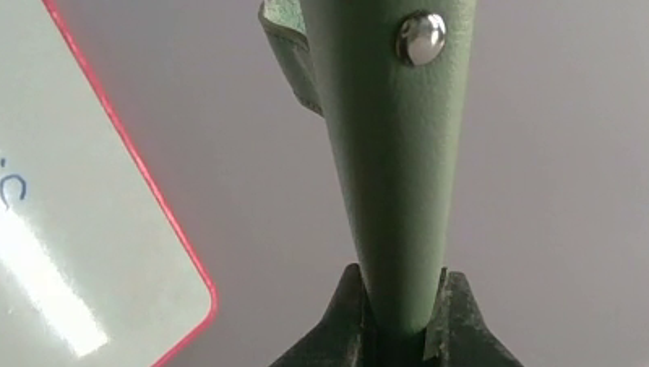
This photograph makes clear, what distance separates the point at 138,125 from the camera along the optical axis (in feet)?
2.068

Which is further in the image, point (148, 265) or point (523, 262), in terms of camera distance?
point (523, 262)

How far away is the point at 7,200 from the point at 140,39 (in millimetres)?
161

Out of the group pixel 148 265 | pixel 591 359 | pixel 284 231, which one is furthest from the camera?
pixel 591 359

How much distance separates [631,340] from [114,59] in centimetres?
61.2

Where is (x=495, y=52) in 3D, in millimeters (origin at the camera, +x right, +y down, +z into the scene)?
(159, -121, 636)

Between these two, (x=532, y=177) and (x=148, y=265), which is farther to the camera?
(x=532, y=177)

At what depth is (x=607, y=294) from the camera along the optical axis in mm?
739

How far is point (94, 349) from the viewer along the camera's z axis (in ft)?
1.936

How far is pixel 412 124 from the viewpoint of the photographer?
0.081 meters

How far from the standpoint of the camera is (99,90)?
0.613 meters

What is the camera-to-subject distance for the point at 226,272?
2.242ft

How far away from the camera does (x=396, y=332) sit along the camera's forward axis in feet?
0.344

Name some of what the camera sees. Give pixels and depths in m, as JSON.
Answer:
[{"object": "silver stud", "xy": [419, 41], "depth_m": 0.074}]

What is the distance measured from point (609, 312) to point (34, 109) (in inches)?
23.39

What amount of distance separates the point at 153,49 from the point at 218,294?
0.231 meters

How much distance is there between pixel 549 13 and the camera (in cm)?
63.1

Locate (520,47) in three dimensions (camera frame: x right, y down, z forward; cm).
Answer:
(18.2, -12.7, 63.8)
